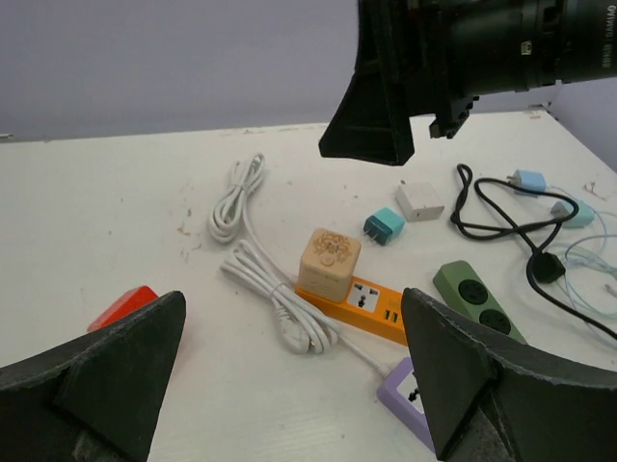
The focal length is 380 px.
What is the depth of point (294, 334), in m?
0.407
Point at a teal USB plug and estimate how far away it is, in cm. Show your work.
Pixel: (384, 225)
Opposite edges: (371, 238), (395, 213)
Size in pixels = √((395 − 371)² + (238 − 213)²) = 35 px
Real size ≈ 5.1 cm
Distance = focal length × real size ÷ size in pixels = 380 × 5.1 ÷ 35 = 55.4 cm
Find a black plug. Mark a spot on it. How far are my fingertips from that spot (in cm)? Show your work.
Where the fingertips would meet: pixel (293, 296), depth ≈ 14.8 cm
Black plug: pixel (547, 269), depth ≈ 50.9 cm
Forward = object depth − fingertip depth = 50.9 − 14.8 = 36.1 cm
Right of the fingertips ≈ 32.6 cm
Down from the fingertips ≈ 2.5 cm
Total distance = √(forward² + right² + down²) = √(36.1² + 32.6² + 2.5²) = 48.7 cm
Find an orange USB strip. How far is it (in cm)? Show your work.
Pixel: (369, 307)
Opposite edges: (348, 324), (365, 280)
Size in pixels = √((365 − 348)² + (324 − 280)²) = 47 px
Real size ≈ 5.6 cm
Distance = focal length × real size ÷ size in pixels = 380 × 5.6 ÷ 47 = 45.3 cm
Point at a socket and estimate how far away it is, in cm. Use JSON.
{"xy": [399, 395], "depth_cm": 37.4}
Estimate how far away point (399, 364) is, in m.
0.395
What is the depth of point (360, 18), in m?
0.207
